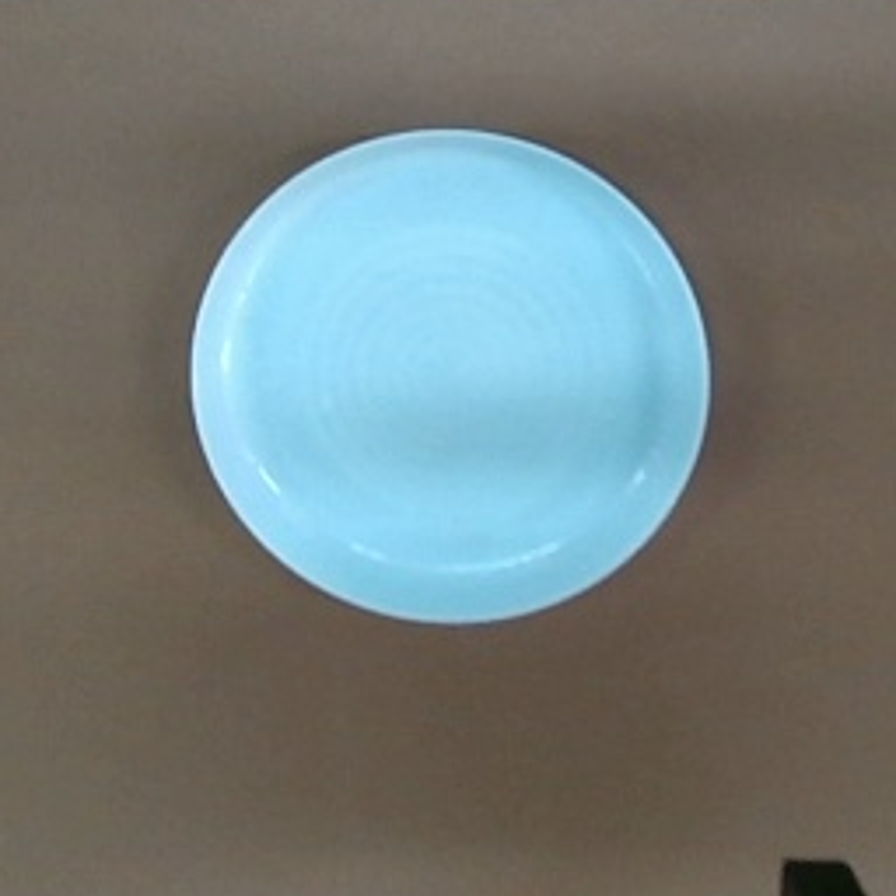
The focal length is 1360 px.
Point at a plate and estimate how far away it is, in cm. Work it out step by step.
Position in the image: (449, 369)
Opposite edges: (194, 376), (708, 376)
Span in pixels = 708 - 194 = 514 px
Physical span: about 18.6 cm
Depth = focal length * physical span / span in pixels = 1360 * 18.6 / 514 = 49.2 cm
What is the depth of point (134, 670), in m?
0.548
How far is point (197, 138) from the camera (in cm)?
47.8
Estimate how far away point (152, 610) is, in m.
0.539
